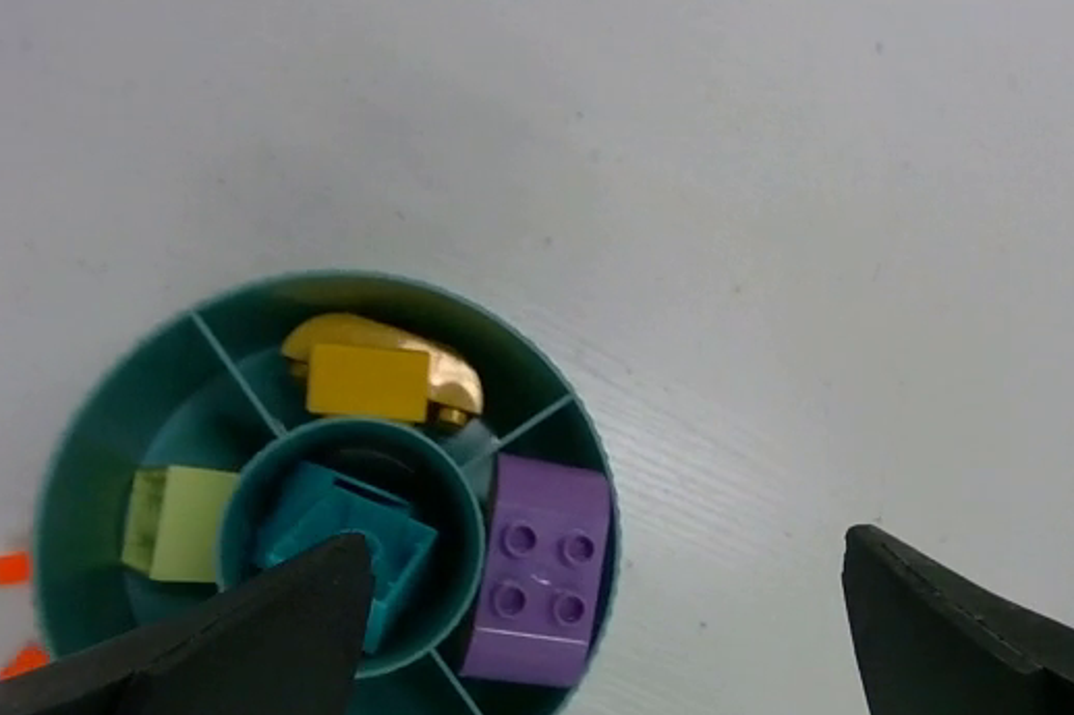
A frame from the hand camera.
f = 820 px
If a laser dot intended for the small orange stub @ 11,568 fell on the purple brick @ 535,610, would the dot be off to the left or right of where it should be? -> Right.
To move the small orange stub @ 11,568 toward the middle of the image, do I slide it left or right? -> Right.
